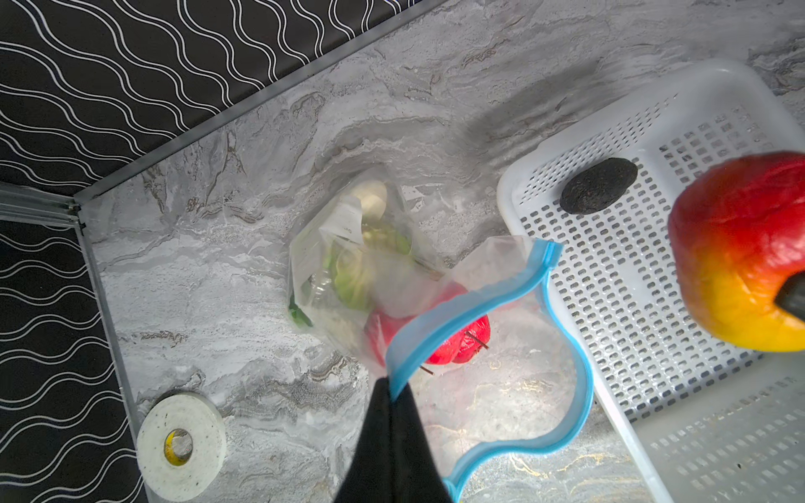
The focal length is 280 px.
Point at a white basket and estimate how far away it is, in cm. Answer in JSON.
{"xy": [708, 418], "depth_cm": 30.3}
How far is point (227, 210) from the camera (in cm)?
41.4
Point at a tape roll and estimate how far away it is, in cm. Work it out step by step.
Pixel: (183, 420)
Edges: (136, 447), (225, 447)
Size in the image = 225 - 136 = 89 px
Physical size ~ 12.2 cm
Depth = focal length * physical size / size in the image = 280 * 12.2 / 89 = 38.4 cm
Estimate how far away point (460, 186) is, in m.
0.384
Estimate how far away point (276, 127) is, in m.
0.423
